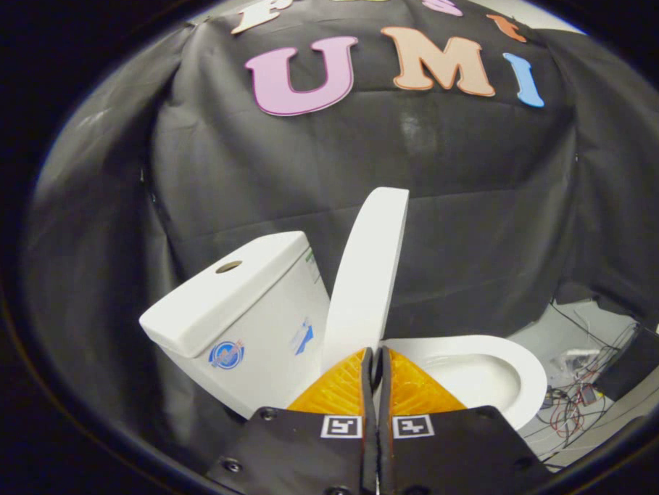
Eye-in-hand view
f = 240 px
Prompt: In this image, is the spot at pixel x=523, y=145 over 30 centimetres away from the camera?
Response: yes

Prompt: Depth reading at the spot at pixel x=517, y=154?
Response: 55.3 centimetres

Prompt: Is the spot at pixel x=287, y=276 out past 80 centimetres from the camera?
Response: no

